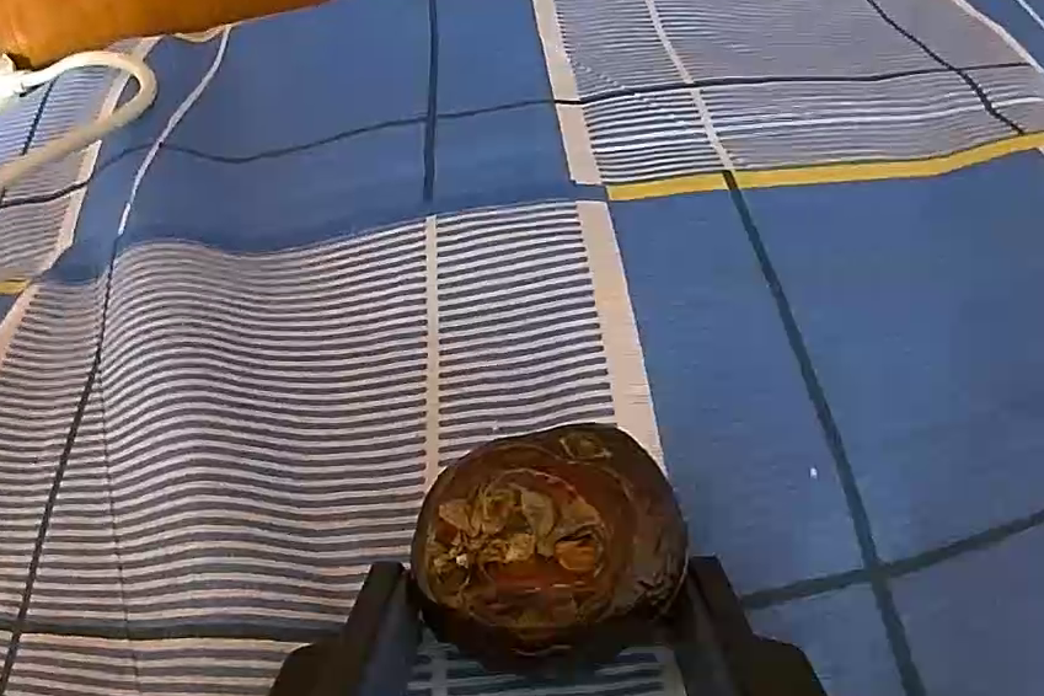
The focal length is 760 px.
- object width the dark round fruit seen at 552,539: 4.1 cm
